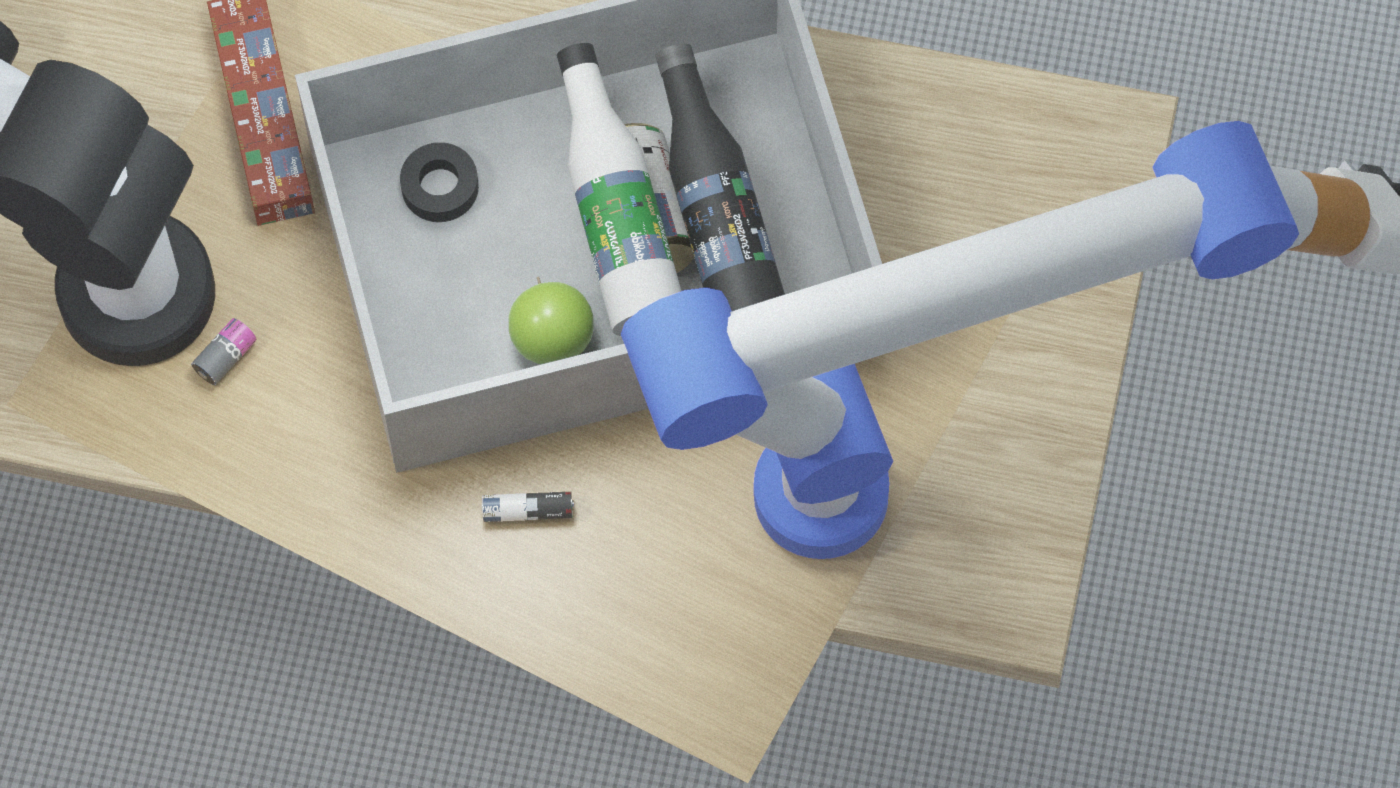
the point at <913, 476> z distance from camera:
3.6 metres.
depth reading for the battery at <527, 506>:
3.5 metres.
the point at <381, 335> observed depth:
3.6 metres.
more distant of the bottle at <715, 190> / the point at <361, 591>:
The point at <361, 591>.
